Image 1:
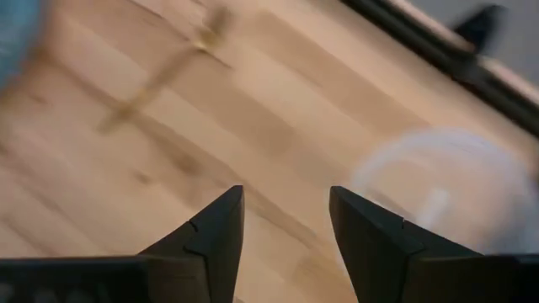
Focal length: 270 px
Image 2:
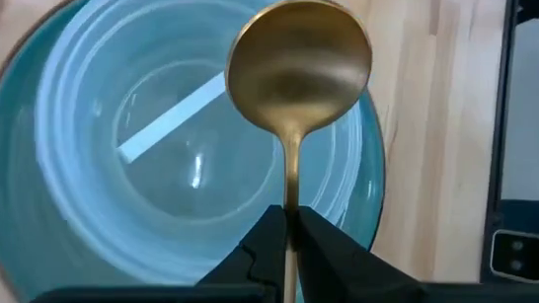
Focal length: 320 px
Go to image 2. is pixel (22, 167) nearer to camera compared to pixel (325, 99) no
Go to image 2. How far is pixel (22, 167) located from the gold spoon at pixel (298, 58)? about 17.1 cm
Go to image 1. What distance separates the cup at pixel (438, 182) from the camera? about 28.2 cm
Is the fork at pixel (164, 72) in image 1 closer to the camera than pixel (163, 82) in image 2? no
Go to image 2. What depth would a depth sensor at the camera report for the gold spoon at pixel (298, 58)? about 8.9 cm
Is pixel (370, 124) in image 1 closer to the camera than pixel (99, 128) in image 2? no
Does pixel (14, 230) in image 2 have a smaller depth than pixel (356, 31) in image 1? yes
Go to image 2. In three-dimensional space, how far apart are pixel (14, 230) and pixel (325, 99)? about 18.0 cm
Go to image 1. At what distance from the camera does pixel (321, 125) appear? about 28.6 cm
